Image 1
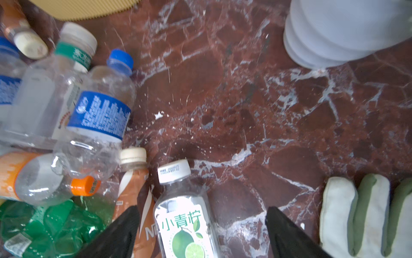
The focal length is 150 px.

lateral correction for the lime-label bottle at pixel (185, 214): left
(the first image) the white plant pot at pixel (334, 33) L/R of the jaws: right
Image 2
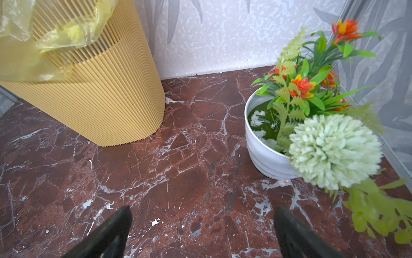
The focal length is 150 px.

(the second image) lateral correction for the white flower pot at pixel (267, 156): right
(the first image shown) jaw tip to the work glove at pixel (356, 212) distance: 20.9 centimetres
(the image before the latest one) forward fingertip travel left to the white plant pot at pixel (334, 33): 9.1 centimetres
